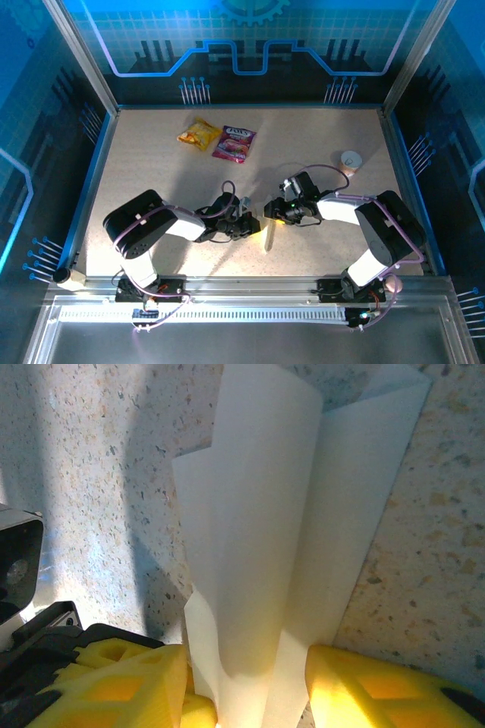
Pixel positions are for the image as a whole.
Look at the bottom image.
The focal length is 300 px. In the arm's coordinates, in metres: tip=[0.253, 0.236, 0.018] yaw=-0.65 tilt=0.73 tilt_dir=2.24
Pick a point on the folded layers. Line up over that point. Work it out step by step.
Folded layers: at (265, 554)
Spot straight below the gripper: (258, 651)
Offset right in the image ≈ 0.002 m
Offset up in the image ≈ 0.033 m
Image right, in the arm's axes = (cos(yaw), sin(yaw)) = (cos(-0.65), sin(-0.65)) = (0.796, -0.605)
Image up, in the arm's axes = (-sin(yaw), cos(yaw)) = (0.605, 0.796)
Move = offset right × image right + offset up × image up = 0.002 × (0.796, -0.605) + 0.033 × (0.605, 0.796) = (0.022, 0.025) m
Target = tip + move = (0.253, 0.236) + (0.022, 0.025) = (0.275, 0.261) m
Length of the move = √(0.022² + 0.025²) = 0.033 m
Already lined up (within 0.02 m)? 0.033 ≥ 0.02, so no
